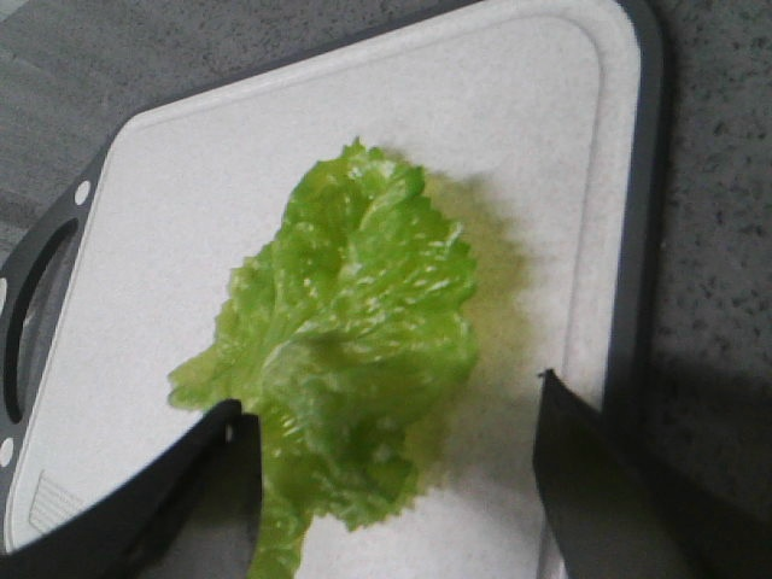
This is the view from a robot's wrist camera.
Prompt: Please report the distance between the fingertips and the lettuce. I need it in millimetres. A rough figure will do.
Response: 42 mm

